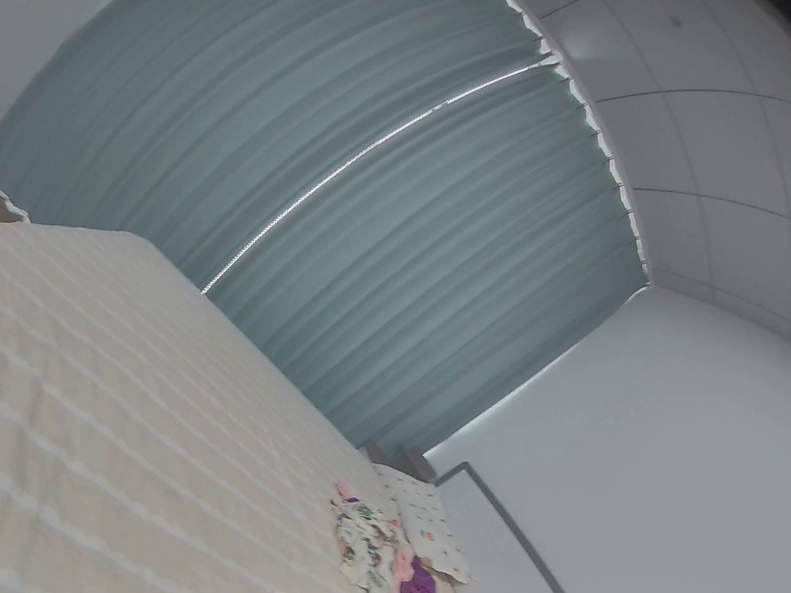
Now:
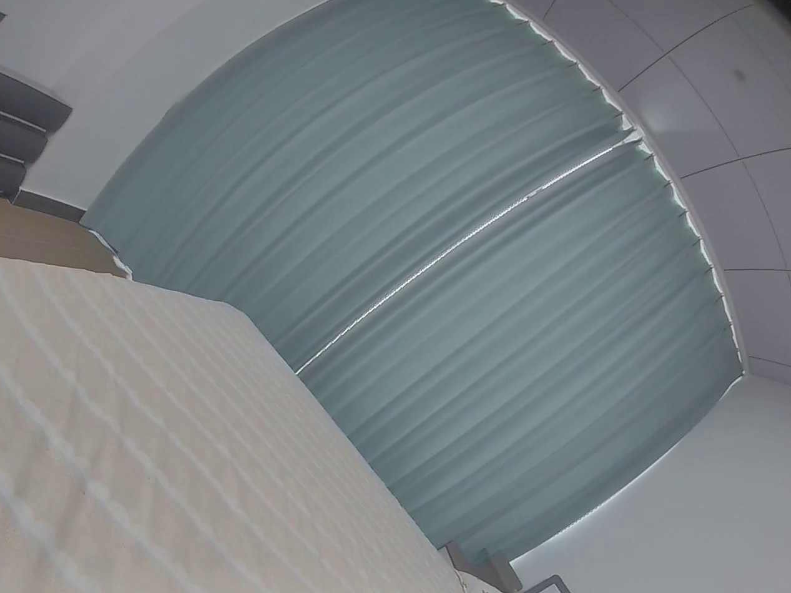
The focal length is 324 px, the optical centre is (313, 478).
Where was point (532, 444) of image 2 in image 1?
[436, 344]
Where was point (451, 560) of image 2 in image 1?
[369, 455]
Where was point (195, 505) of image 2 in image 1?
[125, 398]
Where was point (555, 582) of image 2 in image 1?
[465, 467]
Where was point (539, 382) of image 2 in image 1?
[440, 287]
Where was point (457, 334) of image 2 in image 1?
[359, 243]
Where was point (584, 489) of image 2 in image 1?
[488, 385]
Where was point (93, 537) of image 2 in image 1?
[54, 421]
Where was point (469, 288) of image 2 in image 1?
[369, 199]
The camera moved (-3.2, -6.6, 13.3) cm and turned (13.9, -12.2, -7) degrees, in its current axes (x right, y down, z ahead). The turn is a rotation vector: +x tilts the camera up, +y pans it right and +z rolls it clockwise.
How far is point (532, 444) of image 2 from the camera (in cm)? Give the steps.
Same point in image 1: (436, 344)
Lens distortion: too large to triangulate
Estimated depth ≈ 153.8 cm
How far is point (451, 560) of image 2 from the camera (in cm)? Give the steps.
Same point in image 1: (369, 455)
Lens distortion: too large to triangulate
Estimated depth ≈ 176.3 cm
